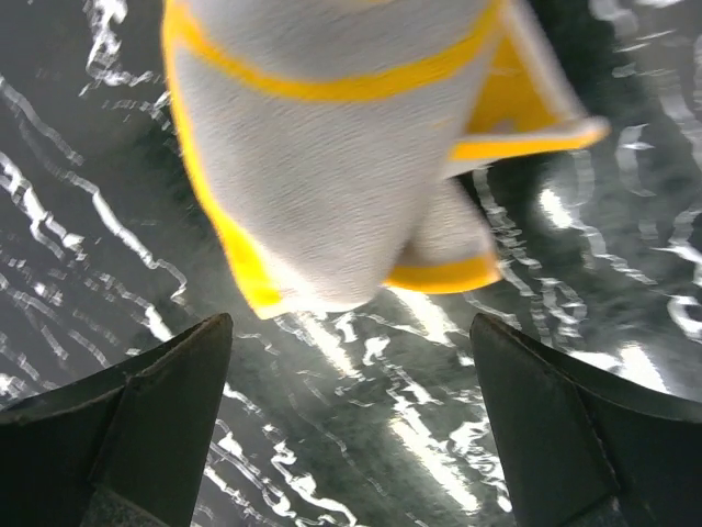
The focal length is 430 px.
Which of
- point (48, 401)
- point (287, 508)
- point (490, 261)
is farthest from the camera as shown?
point (287, 508)

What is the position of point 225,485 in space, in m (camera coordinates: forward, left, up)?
(0.344, 0.105, -0.175)

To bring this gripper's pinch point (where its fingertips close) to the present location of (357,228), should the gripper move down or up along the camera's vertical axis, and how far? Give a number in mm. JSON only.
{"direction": "up", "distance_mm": 31}

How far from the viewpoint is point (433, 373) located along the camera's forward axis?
0.753 ft

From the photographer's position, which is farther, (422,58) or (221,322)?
(221,322)

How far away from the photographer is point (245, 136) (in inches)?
4.46

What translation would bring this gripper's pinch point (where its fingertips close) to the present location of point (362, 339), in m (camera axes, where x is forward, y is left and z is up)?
(0.080, -0.006, -0.019)

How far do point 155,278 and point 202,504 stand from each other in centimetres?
23.8

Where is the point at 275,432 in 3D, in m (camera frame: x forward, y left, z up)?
(0.291, 0.054, -0.111)

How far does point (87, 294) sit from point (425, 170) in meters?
0.239

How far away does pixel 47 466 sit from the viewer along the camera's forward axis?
60 millimetres

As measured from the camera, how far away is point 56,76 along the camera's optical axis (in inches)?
7.58

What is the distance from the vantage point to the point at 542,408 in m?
0.093

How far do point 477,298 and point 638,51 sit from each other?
0.361 ft

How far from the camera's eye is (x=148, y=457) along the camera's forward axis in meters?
0.089

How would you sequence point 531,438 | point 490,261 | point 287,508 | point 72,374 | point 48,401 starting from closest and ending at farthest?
point 48,401 → point 531,438 → point 490,261 → point 72,374 → point 287,508

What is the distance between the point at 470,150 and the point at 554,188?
0.198 ft

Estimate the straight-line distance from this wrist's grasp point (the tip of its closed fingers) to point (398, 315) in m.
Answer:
0.070

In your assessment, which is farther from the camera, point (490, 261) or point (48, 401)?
point (490, 261)

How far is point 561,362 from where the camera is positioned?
97 millimetres

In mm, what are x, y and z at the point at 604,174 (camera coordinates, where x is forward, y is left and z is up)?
(159, -93, 35)

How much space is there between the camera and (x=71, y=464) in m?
0.065

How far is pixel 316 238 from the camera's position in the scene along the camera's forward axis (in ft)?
0.453

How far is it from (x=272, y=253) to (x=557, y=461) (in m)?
0.106

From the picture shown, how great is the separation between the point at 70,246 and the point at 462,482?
0.277 metres

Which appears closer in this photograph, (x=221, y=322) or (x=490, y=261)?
(x=221, y=322)

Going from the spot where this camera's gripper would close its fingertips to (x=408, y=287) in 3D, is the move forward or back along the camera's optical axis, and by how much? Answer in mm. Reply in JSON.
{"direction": "forward", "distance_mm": 19}
